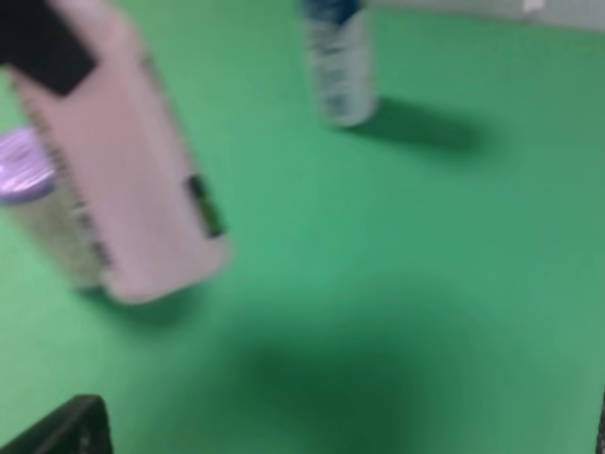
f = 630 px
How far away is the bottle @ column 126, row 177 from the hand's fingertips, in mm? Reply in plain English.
Around 160 millimeters, I'd say.
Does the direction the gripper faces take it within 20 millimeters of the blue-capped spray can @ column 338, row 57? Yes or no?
No
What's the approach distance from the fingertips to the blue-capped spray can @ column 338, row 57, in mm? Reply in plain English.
Estimated 375 millimeters.
